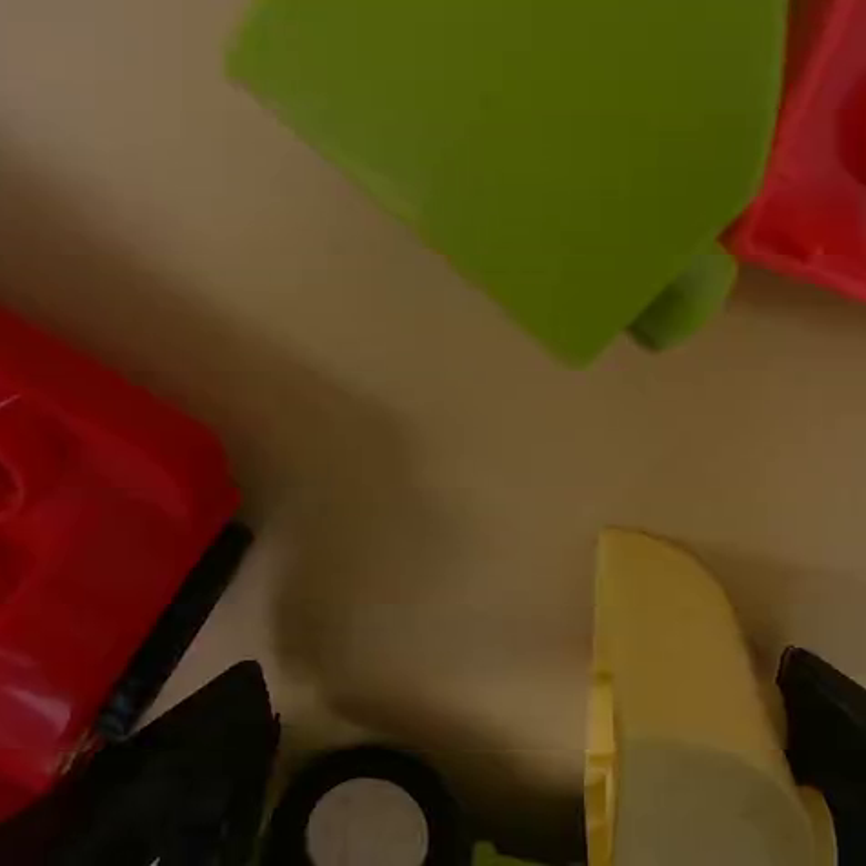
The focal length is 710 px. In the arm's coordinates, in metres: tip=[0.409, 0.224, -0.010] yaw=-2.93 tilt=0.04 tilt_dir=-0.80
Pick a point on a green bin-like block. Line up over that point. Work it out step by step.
Green bin-like block: at (568, 139)
Where the gripper would land: (522, 652)
Offset right in the image ≈ 0.004 m
Offset up in the image ≈ 0.069 m
Image right, in the arm's axes = (cos(yaw), sin(yaw)) = (cos(-2.93), sin(-2.93)) = (-0.978, -0.210)
Image up, in the arm's axes = (-sin(yaw), cos(yaw)) = (0.210, -0.978)
Move = offset right × image right + offset up × image up = 0.004 × (-0.978, -0.210) + 0.069 × (0.210, -0.978) = (0.011, -0.068) m
Goal = tip + move = (0.409, 0.224) + (0.011, -0.068) = (0.420, 0.156) m
Length of the move = √(0.011² + (-0.068)²) = 0.069 m
Already lined up (within 0.02 m)? 0.069 ≥ 0.02, so no
